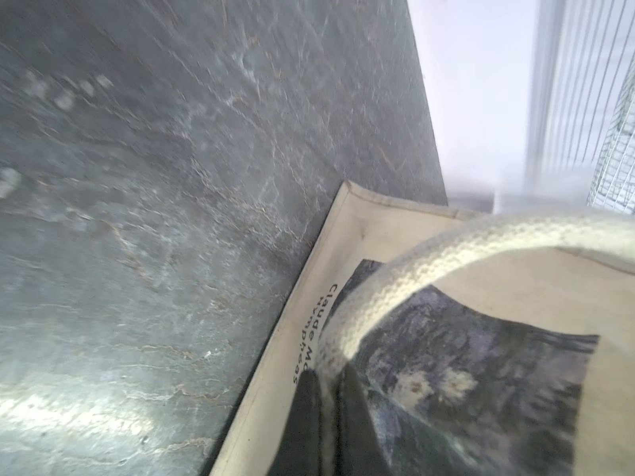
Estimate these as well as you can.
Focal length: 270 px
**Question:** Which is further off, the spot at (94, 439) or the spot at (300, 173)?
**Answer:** The spot at (300, 173)

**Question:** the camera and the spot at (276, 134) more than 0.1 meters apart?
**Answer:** Yes

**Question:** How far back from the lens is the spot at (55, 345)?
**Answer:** 0.154 meters

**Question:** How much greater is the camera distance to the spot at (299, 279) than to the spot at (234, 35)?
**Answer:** 0.091 meters

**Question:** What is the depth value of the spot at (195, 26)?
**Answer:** 0.183 meters

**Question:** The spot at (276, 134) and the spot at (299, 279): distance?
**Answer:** 0.142 meters

